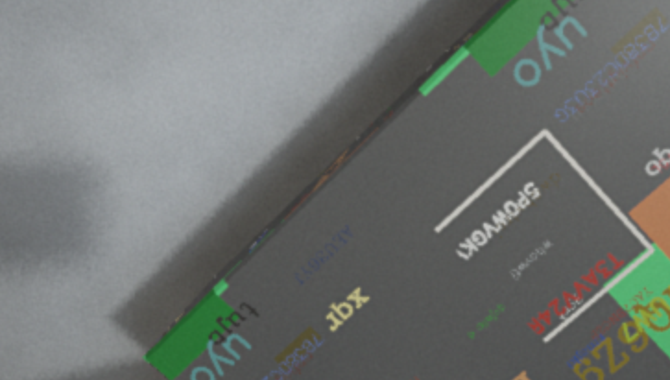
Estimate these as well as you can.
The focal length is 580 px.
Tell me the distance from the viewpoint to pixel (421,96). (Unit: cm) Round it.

9 centimeters

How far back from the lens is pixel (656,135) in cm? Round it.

9 centimeters

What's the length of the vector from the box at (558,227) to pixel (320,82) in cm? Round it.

7 centimeters

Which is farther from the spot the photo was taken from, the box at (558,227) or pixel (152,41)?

pixel (152,41)

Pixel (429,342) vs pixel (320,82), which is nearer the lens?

pixel (429,342)

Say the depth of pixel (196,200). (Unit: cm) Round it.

15 centimeters

